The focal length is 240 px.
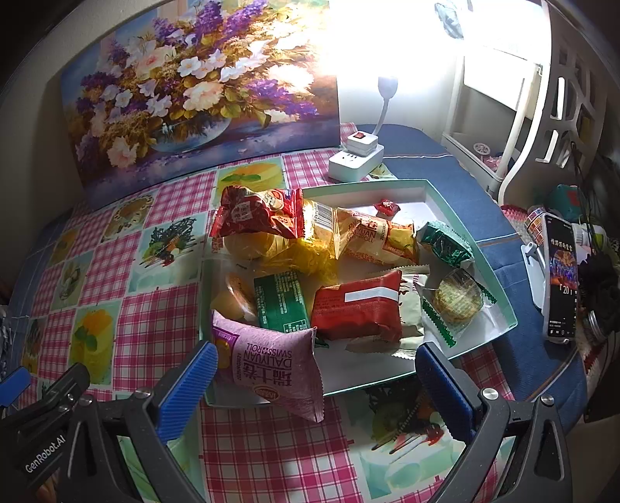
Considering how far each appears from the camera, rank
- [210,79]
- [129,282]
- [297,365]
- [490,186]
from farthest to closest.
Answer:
[490,186]
[210,79]
[129,282]
[297,365]

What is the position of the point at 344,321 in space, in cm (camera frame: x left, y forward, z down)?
(-2.4, 18.0, 3.8)

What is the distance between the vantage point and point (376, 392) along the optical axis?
0.18 metres

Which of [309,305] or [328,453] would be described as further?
[309,305]

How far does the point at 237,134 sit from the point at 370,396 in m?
0.45

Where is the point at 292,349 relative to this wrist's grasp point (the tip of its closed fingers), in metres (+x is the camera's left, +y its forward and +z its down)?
(0.013, 0.004, 0.009)

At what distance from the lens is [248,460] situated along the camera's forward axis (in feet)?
0.47

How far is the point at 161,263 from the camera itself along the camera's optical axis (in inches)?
10.57

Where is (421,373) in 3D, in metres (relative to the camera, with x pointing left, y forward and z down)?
(-0.050, 0.095, 0.047)

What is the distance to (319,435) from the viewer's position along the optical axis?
0.523ft

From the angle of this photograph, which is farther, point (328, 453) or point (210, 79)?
point (210, 79)

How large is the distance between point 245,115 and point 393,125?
365 millimetres

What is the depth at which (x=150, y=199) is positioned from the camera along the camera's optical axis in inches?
14.14

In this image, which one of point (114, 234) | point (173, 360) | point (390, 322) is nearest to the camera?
point (390, 322)

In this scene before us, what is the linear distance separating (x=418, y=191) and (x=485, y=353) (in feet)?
0.76

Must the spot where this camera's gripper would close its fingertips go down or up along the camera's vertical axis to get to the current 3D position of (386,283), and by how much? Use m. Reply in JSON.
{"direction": "up", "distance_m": 0.027}

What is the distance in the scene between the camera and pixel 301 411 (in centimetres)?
13.3

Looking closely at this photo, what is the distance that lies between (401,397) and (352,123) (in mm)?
526

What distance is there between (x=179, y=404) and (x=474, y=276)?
293 mm

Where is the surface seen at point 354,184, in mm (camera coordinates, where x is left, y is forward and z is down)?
(-52, 285, -111)

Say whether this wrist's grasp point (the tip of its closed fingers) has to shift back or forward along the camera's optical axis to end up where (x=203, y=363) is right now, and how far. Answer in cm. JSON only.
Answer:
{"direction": "back", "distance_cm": 3.8}

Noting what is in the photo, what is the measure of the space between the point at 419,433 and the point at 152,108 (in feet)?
1.98

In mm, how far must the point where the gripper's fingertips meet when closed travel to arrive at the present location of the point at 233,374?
69

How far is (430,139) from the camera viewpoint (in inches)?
17.72

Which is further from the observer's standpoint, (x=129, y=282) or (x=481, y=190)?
(x=481, y=190)

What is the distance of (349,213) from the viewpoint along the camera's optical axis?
0.795 feet

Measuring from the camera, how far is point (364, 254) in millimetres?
239
